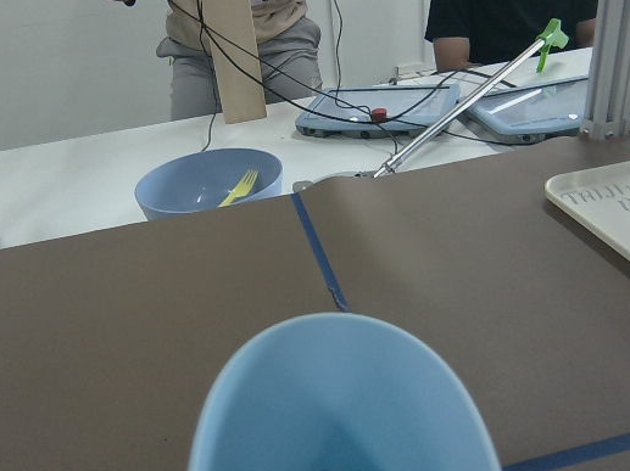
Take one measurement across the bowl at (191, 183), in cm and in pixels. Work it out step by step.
True size: about 19.5 cm
Edges: (136, 193), (281, 166)
Size in the image = sqrt((281 - 136)^2 + (193 - 166)^2) = 147 px
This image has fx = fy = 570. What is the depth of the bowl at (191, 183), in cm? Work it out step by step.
Depth = focal length * true size / size in the image = 570 * 19.5 / 147 = 75.6 cm
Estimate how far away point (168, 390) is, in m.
0.410
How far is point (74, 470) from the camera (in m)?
0.358
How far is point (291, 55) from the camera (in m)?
1.483
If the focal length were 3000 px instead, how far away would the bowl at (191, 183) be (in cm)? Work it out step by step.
Depth = focal length * true size / size in the image = 3000 * 19.5 / 147 = 398.0 cm
